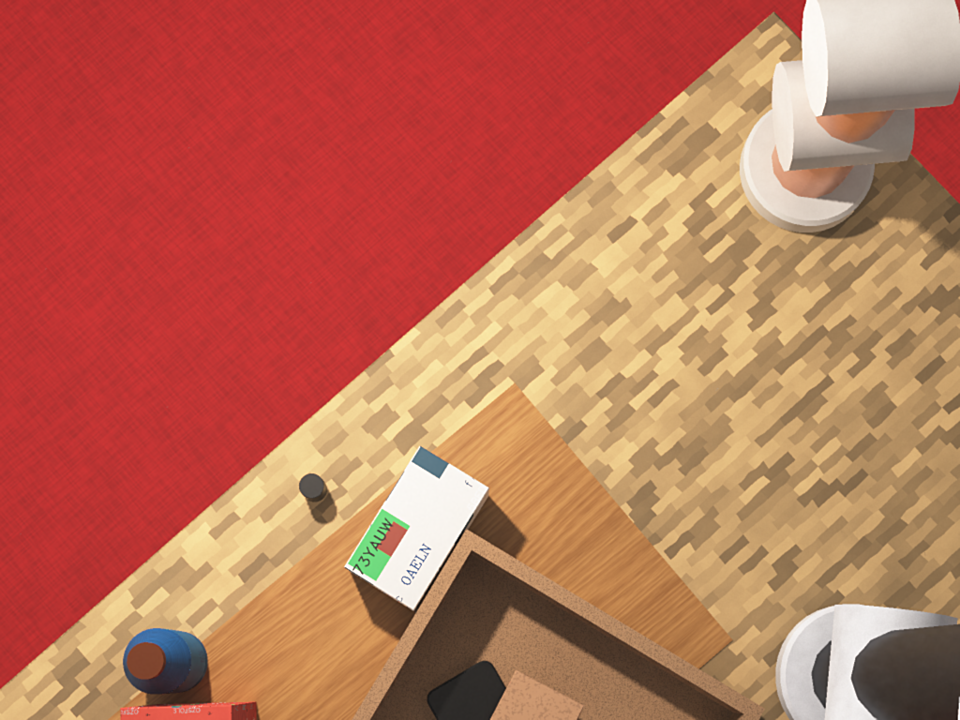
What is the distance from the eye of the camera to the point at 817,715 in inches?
64.41

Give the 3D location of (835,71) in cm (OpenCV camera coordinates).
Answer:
(26.4, -21.4, 137.6)

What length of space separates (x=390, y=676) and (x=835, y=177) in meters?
0.59

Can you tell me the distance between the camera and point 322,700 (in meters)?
1.67

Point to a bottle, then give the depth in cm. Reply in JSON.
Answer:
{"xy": [164, 661], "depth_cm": 152.1}

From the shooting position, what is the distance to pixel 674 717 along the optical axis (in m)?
1.67

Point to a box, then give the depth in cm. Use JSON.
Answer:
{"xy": [417, 529], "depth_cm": 162.5}

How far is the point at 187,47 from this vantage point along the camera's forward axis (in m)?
2.59

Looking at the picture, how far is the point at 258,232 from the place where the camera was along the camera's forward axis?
2.55 m

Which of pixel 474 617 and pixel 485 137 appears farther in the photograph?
pixel 485 137

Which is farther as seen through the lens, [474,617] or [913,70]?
[474,617]

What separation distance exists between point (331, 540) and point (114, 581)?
86.0 centimetres

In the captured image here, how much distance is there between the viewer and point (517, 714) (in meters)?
1.60

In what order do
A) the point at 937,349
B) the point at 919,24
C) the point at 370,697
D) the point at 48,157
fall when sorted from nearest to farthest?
1. the point at 919,24
2. the point at 370,697
3. the point at 937,349
4. the point at 48,157

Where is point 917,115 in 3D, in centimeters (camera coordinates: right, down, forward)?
(60.7, -33.9, 257.6)

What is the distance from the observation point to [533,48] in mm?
2592

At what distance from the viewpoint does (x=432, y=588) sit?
1.61 m

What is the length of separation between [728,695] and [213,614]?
469 millimetres

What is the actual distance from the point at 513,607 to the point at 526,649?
0.04 meters
